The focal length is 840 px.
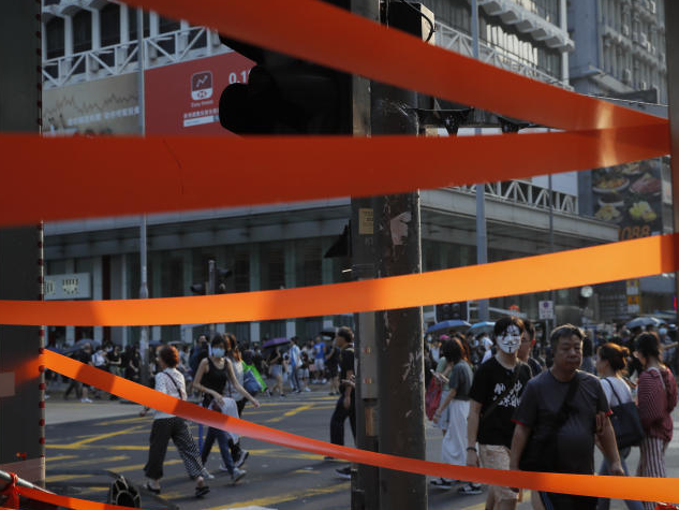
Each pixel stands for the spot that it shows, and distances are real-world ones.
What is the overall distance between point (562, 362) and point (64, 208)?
4.73 m

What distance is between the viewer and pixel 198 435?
14.4 m

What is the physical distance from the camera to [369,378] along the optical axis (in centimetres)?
416

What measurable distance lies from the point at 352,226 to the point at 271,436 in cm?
142

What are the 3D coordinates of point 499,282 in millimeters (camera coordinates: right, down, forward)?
(394, 69, 2060)

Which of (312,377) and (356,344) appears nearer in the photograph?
(356,344)

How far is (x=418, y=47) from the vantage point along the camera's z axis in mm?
1547

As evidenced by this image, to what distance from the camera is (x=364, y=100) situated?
372 centimetres

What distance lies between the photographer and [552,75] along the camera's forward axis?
188ft

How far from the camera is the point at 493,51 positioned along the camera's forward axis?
153 feet

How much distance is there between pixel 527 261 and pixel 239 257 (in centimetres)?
4048

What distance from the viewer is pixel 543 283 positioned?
203 cm

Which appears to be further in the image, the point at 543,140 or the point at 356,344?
the point at 356,344

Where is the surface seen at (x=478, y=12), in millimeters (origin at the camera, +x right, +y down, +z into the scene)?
(8104, -14076, 48901)

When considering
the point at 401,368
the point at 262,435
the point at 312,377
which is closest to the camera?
the point at 262,435

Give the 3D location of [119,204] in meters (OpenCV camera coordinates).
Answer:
(-0.33, -0.08, 1.26)

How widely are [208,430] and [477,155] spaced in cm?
967

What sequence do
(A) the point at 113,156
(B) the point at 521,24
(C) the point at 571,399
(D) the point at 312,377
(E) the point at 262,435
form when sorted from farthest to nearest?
(B) the point at 521,24 → (D) the point at 312,377 → (C) the point at 571,399 → (E) the point at 262,435 → (A) the point at 113,156

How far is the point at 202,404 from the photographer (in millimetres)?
11192

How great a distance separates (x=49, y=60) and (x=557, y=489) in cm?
4973

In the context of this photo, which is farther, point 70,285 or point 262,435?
point 70,285

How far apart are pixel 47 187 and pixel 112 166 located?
4.8 inches

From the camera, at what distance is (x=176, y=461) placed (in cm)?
1287
